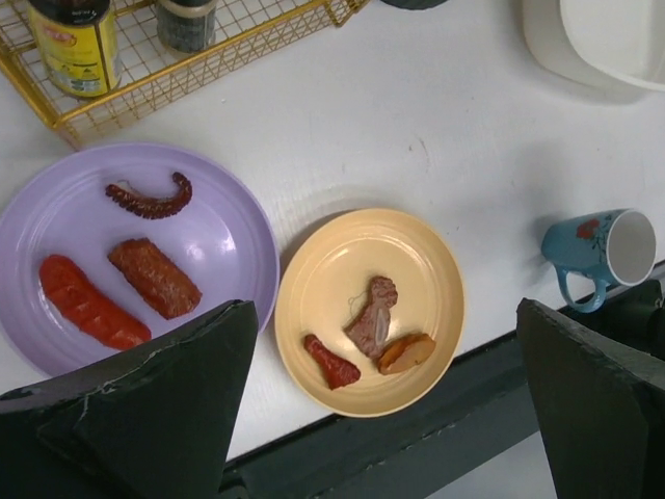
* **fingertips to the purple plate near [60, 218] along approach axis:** 14.8 cm
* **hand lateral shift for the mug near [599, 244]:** 21.7 cm to the right
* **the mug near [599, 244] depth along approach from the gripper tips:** 22.5 cm
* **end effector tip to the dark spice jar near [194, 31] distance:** 25.4 cm
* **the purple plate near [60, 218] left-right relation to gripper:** left
